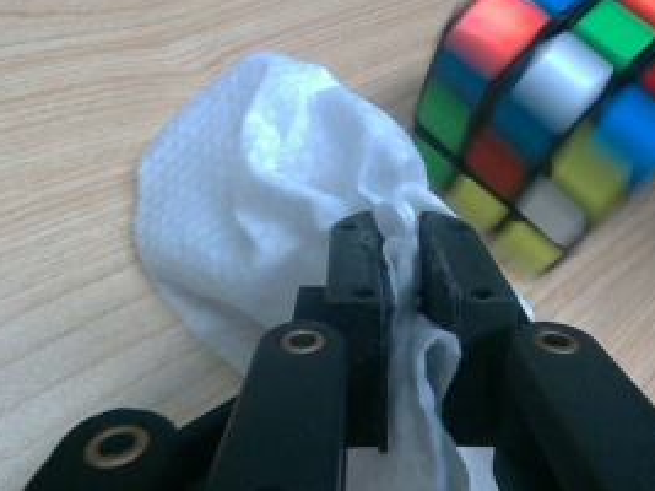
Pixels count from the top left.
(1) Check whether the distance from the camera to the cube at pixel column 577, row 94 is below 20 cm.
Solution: yes
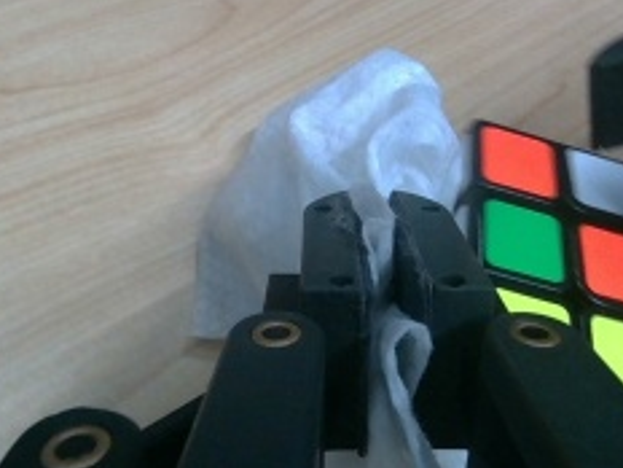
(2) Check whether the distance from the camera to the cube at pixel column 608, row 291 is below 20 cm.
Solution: yes
